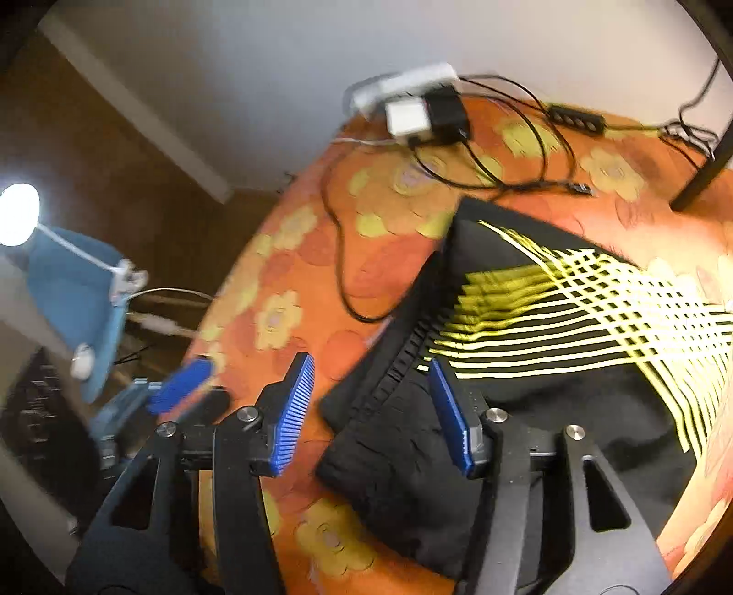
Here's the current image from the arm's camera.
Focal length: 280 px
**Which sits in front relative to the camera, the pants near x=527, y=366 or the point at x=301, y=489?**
The pants near x=527, y=366 is closer to the camera.

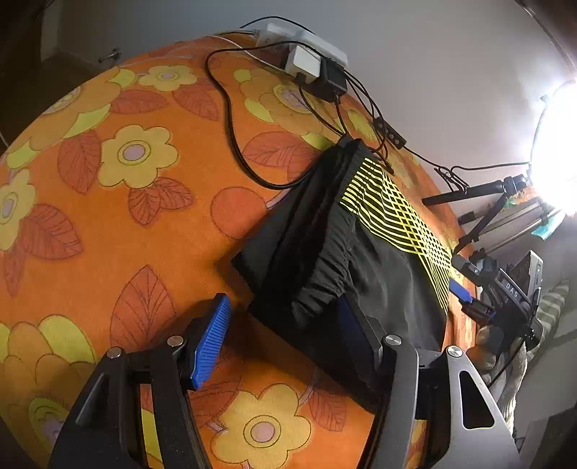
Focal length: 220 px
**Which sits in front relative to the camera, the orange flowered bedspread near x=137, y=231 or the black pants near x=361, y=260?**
The orange flowered bedspread is closer to the camera.

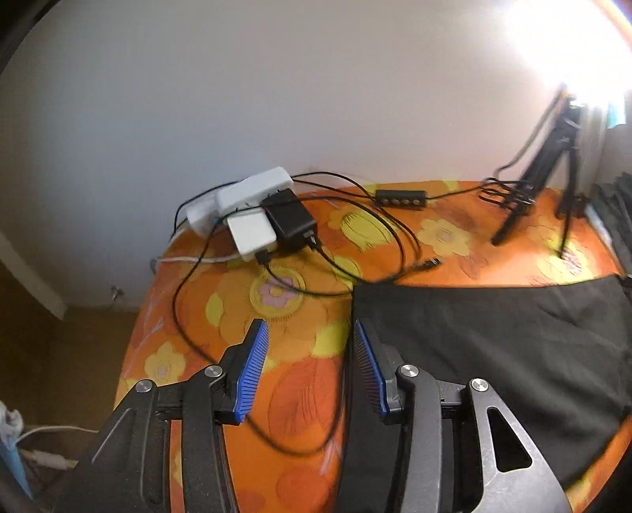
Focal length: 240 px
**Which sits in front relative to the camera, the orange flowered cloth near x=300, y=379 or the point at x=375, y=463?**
The point at x=375, y=463 is closer to the camera.

